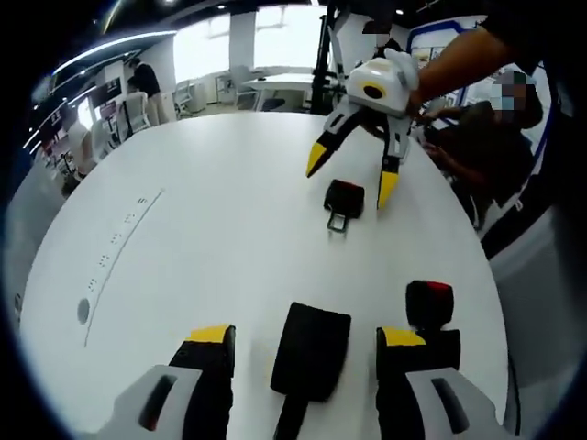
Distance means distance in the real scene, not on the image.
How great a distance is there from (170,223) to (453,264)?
0.40 meters

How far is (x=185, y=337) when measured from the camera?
0.455 ft

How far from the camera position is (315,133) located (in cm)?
43.6

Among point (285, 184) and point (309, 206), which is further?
point (285, 184)

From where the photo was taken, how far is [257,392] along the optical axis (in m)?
0.12

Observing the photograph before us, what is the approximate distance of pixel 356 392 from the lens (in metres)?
0.12

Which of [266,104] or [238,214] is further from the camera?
[266,104]

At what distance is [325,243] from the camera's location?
0.721 ft

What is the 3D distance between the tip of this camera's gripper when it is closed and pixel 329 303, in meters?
0.06

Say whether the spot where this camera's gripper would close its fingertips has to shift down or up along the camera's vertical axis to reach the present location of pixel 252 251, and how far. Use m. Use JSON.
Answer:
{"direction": "up", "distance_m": 0.041}

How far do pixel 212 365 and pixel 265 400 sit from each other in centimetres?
9.1

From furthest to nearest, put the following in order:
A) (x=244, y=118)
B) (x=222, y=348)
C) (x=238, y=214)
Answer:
(x=244, y=118) > (x=238, y=214) > (x=222, y=348)

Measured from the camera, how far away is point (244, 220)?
9.24 inches

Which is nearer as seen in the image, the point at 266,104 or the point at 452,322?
the point at 452,322

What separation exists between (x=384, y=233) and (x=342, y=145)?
259mm

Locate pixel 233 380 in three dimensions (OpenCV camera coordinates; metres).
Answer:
(-0.058, 0.122, 0.121)

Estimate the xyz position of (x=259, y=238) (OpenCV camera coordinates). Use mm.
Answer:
(-50, 4, 218)

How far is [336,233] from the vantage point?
23.1 cm

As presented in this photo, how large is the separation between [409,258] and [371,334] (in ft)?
0.36

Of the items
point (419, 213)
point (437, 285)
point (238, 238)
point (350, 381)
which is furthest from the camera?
point (419, 213)

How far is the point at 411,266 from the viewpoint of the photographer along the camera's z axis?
0.21 meters

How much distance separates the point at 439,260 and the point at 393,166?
14.0 cm

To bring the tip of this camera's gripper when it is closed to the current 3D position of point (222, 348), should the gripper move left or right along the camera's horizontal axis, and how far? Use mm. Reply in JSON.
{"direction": "left", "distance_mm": 43}

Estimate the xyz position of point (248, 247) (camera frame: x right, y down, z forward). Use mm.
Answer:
(-60, 14, 209)

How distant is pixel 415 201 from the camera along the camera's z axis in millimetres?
289

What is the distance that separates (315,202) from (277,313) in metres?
0.16

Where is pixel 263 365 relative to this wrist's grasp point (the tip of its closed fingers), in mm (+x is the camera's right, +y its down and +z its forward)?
(-36, 51, 19)
